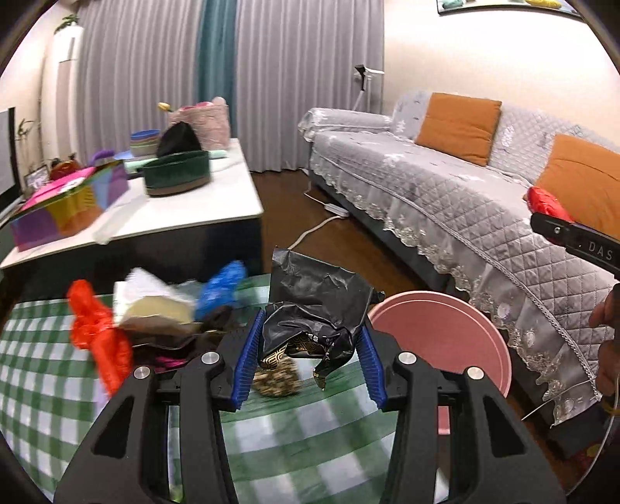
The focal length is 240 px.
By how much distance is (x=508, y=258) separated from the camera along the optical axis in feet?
1.363

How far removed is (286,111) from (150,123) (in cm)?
122.3

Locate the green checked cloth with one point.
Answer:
[35, 349]

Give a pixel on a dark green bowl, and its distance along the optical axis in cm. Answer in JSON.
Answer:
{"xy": [176, 178], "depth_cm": 35.7}

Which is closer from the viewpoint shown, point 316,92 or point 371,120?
point 371,120

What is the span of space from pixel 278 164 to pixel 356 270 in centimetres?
158.6

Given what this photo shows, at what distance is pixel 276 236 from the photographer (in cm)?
110.2

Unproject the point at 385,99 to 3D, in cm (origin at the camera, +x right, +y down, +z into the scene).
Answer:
(73.5, -150.1, 190.9)

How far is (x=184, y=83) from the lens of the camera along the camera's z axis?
4.623 ft

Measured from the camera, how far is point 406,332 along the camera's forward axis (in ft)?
1.327

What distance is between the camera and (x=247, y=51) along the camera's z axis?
144.1 centimetres

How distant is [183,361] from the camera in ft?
0.637

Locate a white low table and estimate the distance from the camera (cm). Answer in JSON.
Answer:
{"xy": [155, 217], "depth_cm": 28.8}

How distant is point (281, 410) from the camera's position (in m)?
0.185

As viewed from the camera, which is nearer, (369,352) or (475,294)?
(369,352)

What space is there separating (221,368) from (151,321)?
0.501 feet

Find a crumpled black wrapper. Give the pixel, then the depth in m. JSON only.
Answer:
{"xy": [316, 306], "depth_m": 0.111}

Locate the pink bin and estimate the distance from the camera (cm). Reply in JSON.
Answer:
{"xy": [446, 341], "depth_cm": 38.1}

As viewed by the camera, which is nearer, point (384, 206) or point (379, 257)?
point (384, 206)

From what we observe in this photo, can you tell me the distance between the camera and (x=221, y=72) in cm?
144.4

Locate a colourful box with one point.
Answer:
(66, 206)

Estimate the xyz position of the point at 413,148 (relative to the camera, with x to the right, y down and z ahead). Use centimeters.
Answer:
(53.1, -53.9, 106.8)

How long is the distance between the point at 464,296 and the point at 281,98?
6.672 ft
